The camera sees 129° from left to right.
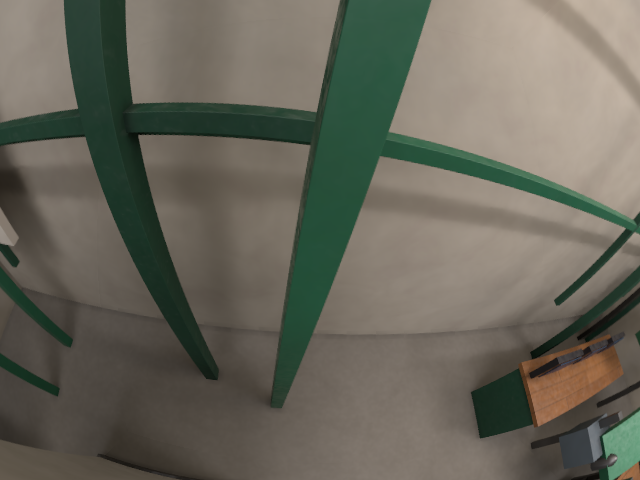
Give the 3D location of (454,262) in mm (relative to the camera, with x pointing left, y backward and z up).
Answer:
(-809, -1573, -135)

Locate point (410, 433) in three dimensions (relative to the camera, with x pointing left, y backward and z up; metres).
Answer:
(-0.691, -1.740, -1.477)

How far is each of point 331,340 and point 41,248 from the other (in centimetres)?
237.6

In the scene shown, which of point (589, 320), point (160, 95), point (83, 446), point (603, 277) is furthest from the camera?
point (603, 277)

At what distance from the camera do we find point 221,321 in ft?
6.645

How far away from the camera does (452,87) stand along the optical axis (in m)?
0.813

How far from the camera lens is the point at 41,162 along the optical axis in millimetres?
872

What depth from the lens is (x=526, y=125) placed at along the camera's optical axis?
0.895 m

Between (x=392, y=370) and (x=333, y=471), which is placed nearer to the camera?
(x=333, y=471)

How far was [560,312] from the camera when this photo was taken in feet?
8.381

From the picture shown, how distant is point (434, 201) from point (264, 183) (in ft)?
2.467

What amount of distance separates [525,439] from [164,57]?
3592 mm

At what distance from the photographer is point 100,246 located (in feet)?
4.399

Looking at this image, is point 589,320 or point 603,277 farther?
point 603,277

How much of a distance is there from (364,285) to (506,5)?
1587mm

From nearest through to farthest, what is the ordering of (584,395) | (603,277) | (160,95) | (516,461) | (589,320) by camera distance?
(160,95) → (584,395) → (516,461) → (589,320) → (603,277)

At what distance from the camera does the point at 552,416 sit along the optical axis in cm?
123.6

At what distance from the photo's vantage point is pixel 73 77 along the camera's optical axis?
333 mm

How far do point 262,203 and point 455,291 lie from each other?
147.0cm

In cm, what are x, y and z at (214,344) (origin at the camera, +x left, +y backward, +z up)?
(81.4, -198.6, -80.7)

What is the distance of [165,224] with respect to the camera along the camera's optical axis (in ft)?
4.088

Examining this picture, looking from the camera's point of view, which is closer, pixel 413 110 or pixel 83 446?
pixel 413 110

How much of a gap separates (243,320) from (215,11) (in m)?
1.915
